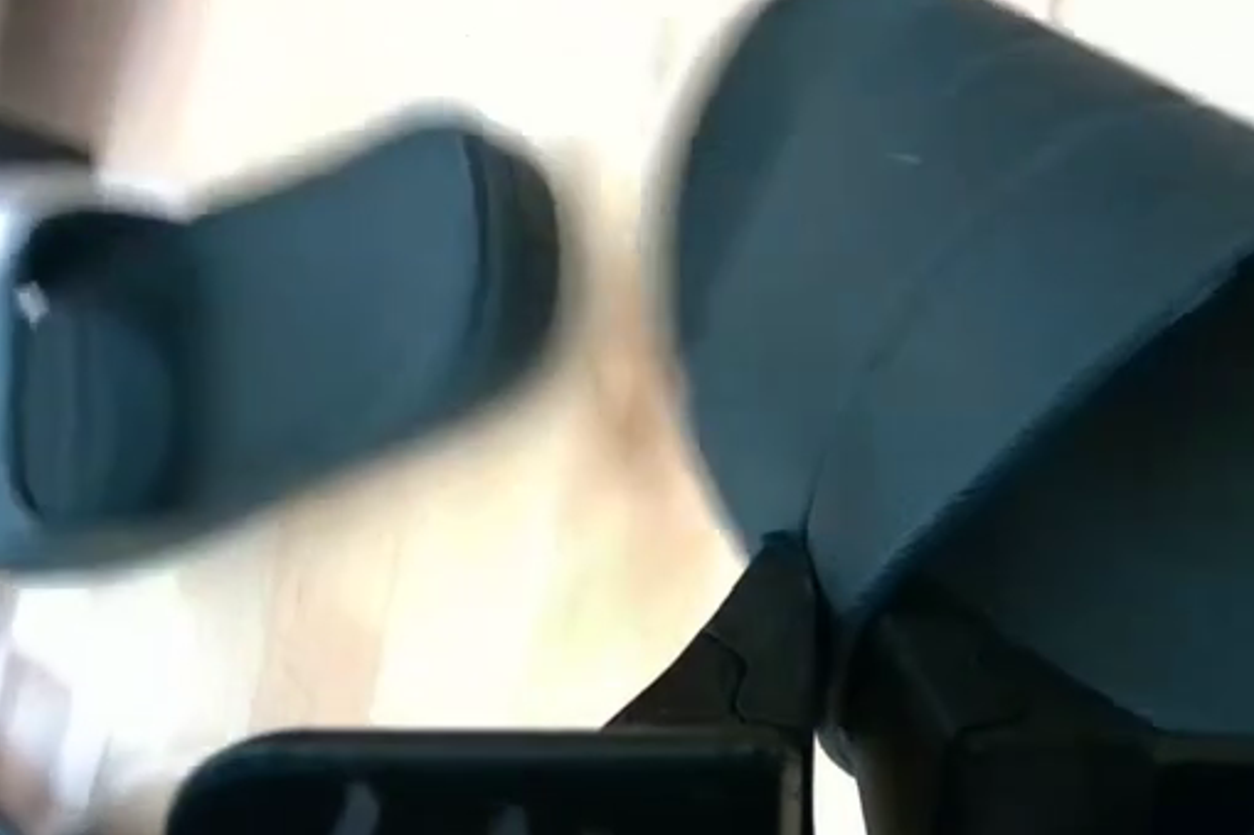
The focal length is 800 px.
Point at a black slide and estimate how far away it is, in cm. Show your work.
Pixel: (213, 355)
Opposite edges: (214, 213), (288, 492)
Apparent size = √((288 - 214)² + (492 - 213)²) = 289 px
Actual size ≈ 7.6 cm
Distance = focal length · actual size / apparent size = 800 · 7.6 / 289 = 21.0 cm
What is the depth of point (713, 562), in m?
0.172
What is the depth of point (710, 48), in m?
0.180
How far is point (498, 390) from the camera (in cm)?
19.5
